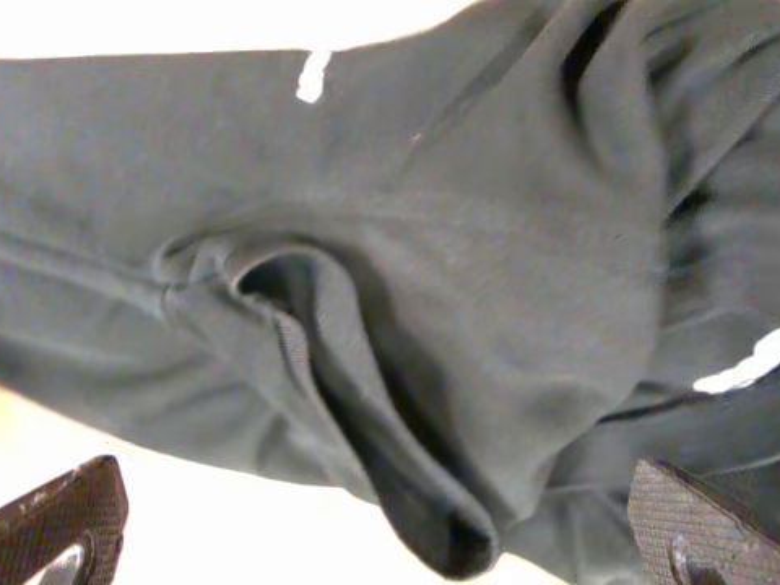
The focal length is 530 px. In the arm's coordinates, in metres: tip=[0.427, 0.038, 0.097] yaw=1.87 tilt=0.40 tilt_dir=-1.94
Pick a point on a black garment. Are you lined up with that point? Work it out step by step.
Black garment: pixel (397, 290)
Where the gripper would land: (481, 337)
Error right in the picture ≈ -0.033 m
Error up in the picture ≈ 0.014 m
Picture right, in the arm's axes = (cos(yaw), sin(yaw)) = (cos(1.87), sin(1.87)) = (-0.295, 0.956)
Picture up, in the arm's axes = (-sin(yaw), cos(yaw)) = (-0.956, -0.295)
Move = error right × picture right + error up × picture up = -0.033 × (-0.295, 0.956) + 0.014 × (-0.956, -0.295) = (-0.004, -0.036) m
New position = tip + move = (0.427, 0.038) + (-0.004, -0.036) = (0.423, 0.002) m
Distance to move = √((-0.004)² + (-0.036)²) = 0.036 m
Lined up (within 0.02 m)? 0.036 ≥ 0.02, so no
